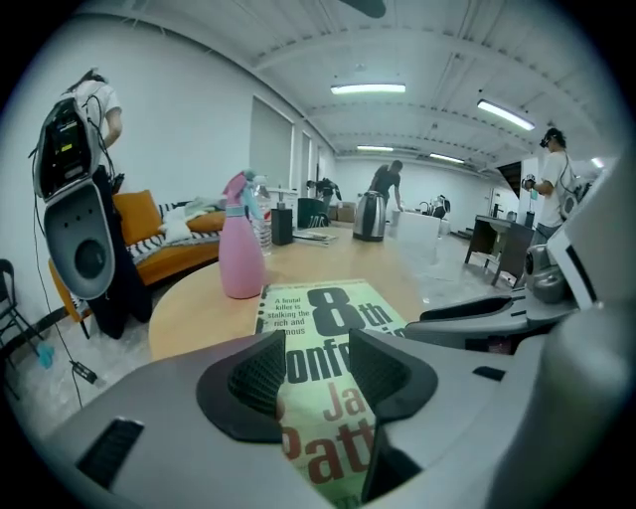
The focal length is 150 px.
In this picture, how far from the camera is the cover at pixel (328, 309), in inches? Just the number. Answer: 8.8
How much distance separates the camera from the surface at (346, 244), in inches? Just the number. Answer: 23.7
If you measured straight from the cover at pixel (328, 309) to the surface at (200, 329) with a ruler, what would you get, in inches? Just the number. Answer: 7.5
What's the camera's distance to the surface at (414, 231), in inches? Just the number. Answer: 96.6
Is the surface at (205, 145) less than 100 inches out from the lens? Answer: yes
What is the depth value of the surface at (309, 352), in inches? Just the number. Answer: 5.9
What's the camera depth reading for the surface at (200, 329), in inches? Just the number. Answer: 6.5
distance from the surface at (346, 244) to the surface at (205, 145), in inches? Just the number. Answer: 83.6
